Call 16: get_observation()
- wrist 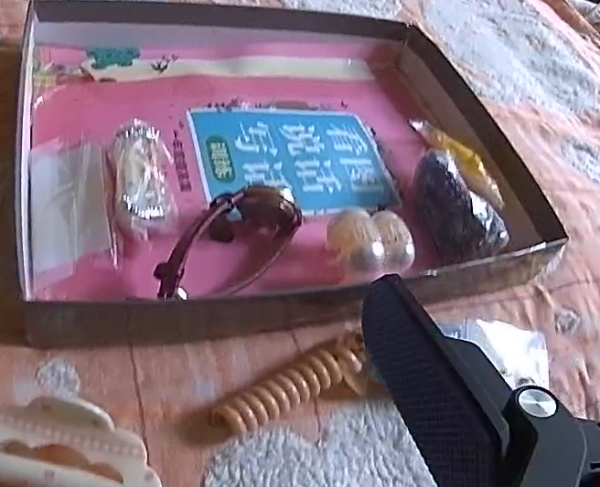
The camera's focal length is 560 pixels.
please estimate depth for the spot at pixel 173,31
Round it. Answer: About 37 cm.
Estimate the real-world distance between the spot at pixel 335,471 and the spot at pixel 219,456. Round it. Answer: About 5 cm.
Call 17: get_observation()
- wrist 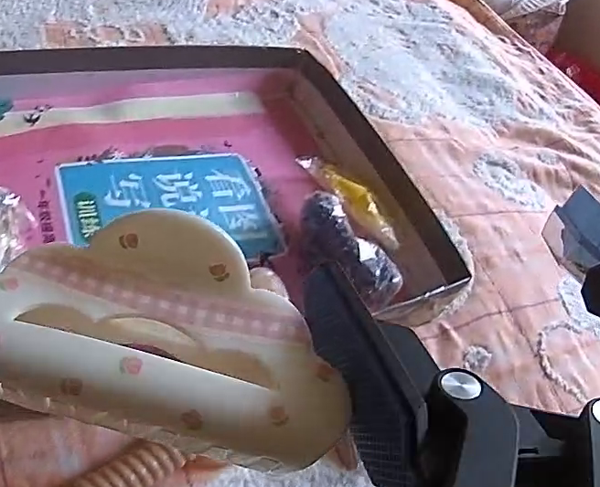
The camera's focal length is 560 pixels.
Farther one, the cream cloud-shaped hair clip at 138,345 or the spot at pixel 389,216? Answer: The spot at pixel 389,216.
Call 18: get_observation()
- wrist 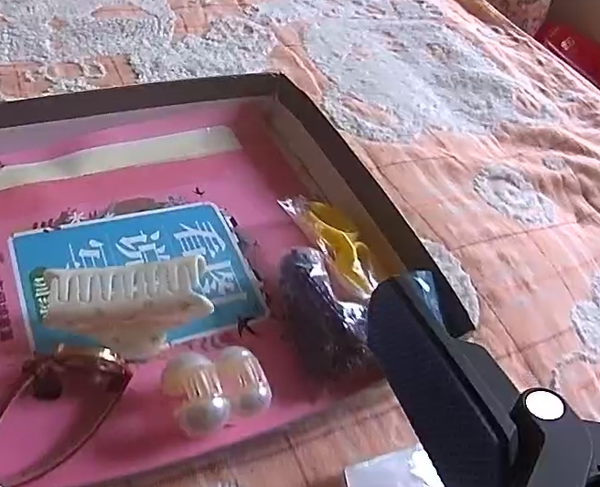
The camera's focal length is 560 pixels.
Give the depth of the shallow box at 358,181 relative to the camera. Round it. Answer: About 35 cm.
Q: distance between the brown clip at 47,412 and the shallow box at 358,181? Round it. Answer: About 22 cm.
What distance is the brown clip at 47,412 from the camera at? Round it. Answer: About 23 cm.
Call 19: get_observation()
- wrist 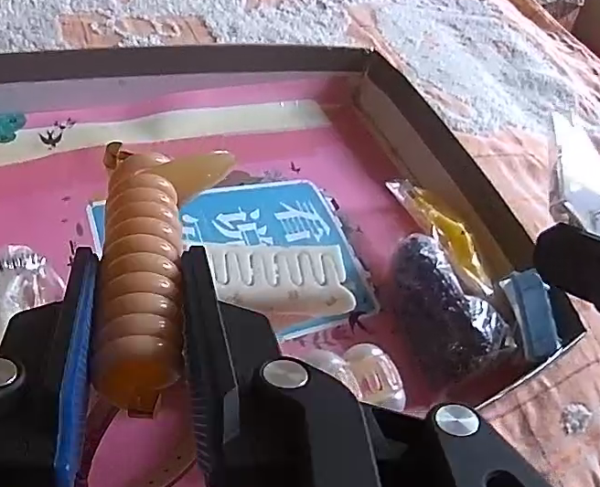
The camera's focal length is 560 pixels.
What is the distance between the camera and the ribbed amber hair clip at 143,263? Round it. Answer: About 11 cm.
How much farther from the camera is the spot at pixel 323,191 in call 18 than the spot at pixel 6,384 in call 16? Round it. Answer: 17 cm.
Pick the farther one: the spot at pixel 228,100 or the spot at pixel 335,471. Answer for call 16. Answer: The spot at pixel 228,100.
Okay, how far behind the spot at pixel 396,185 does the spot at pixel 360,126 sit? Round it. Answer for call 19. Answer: About 6 cm.
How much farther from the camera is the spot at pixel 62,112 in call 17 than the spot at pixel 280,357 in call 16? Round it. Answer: 8 cm.
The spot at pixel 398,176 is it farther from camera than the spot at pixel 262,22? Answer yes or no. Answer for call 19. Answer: No.
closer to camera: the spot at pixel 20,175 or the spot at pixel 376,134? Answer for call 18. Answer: The spot at pixel 20,175.
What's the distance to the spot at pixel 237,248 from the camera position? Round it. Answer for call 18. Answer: About 32 cm.
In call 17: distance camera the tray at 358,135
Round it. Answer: About 39 cm.
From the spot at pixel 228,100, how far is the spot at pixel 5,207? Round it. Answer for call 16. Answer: About 16 cm.
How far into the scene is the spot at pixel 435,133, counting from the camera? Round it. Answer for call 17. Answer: About 47 cm.
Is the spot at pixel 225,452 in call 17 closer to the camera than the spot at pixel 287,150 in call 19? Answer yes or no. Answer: Yes.
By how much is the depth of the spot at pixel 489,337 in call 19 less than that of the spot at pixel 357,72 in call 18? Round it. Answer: 24 cm.
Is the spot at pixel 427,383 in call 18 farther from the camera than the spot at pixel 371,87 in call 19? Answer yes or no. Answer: No.
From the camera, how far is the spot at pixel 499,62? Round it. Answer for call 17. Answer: About 61 cm.
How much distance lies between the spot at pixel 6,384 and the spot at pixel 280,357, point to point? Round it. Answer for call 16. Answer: About 12 cm.
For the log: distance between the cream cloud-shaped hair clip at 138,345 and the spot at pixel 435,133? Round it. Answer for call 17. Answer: About 42 cm.
